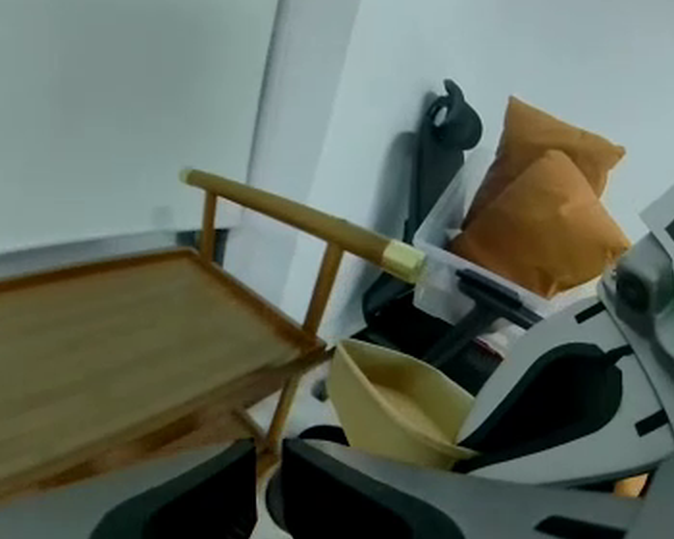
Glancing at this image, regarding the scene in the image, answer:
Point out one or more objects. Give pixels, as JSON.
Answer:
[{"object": "container", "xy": [397, 401]}]

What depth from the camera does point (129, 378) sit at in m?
0.200

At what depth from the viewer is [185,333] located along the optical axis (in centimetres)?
27.6

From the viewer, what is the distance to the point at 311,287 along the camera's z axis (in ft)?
2.658

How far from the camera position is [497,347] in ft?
3.012

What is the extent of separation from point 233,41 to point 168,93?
6.64 inches

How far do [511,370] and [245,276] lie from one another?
2.383ft

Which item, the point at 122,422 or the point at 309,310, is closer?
the point at 122,422

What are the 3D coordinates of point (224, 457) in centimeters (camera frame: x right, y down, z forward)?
(-3.4, 6.1, 7.8)

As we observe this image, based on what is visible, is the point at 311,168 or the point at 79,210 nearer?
the point at 79,210

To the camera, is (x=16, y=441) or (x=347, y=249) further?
(x=347, y=249)

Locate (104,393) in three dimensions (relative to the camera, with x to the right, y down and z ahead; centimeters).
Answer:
(-18.6, 10.2, 17.6)

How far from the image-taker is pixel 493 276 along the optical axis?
66.8 centimetres

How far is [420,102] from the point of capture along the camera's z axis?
835 millimetres

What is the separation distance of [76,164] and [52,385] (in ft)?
1.278

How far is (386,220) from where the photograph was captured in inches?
39.69

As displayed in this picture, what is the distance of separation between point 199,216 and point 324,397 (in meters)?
0.826

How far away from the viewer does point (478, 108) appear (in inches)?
46.50
